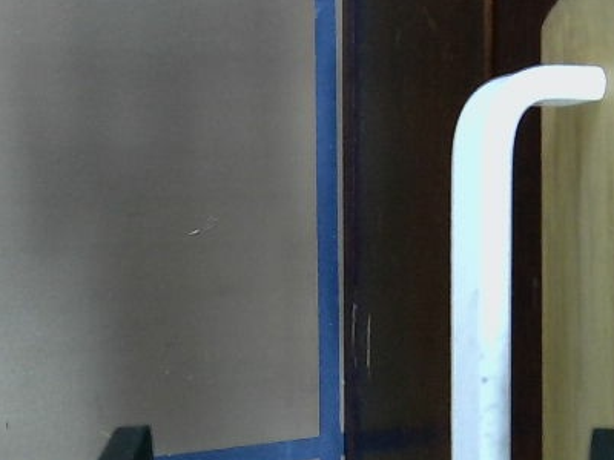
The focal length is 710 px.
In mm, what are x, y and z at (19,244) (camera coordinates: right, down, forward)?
(-112, 6, 275)

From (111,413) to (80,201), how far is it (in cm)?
8.6

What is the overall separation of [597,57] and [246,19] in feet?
0.578

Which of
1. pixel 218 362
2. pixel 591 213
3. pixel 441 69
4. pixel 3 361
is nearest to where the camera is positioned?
pixel 591 213

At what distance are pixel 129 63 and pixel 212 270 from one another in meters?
0.091

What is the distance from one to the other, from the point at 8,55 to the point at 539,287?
212mm

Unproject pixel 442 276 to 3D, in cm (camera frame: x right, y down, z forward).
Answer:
(4.4, 1.5, 23.3)

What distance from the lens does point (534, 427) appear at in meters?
0.181

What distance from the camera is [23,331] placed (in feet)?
0.906

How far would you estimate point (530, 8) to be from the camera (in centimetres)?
18.6

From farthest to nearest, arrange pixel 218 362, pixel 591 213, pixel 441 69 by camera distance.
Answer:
1. pixel 218 362
2. pixel 441 69
3. pixel 591 213

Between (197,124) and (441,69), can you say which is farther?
(197,124)

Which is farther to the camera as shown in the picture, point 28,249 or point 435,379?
point 28,249

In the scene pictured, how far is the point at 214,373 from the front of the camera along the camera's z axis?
30.0 cm

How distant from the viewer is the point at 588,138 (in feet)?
0.528

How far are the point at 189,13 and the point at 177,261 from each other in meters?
0.103

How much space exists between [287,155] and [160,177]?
5.6 centimetres

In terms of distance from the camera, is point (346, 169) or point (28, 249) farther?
point (346, 169)

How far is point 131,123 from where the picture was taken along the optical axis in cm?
28.7

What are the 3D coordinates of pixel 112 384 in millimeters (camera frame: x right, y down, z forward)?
(-78, 62, 287)

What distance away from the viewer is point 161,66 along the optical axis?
11.41 inches

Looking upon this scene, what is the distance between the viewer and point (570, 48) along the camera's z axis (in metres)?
0.167

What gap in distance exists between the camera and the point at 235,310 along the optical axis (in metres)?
0.303
